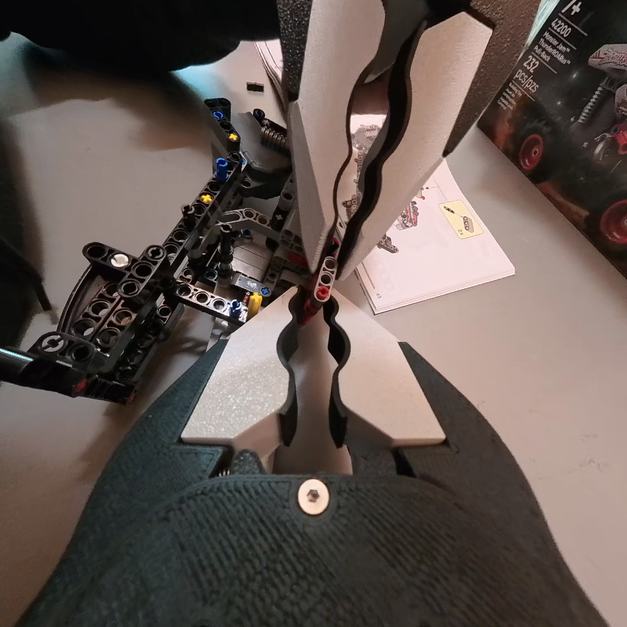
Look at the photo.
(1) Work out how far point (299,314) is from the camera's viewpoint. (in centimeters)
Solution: 13.1
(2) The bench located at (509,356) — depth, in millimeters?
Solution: 179
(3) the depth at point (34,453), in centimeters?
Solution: 12.3
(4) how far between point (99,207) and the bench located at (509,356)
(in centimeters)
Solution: 29.6
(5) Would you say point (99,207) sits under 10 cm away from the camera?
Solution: nope
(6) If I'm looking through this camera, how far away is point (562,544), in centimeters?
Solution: 13.9
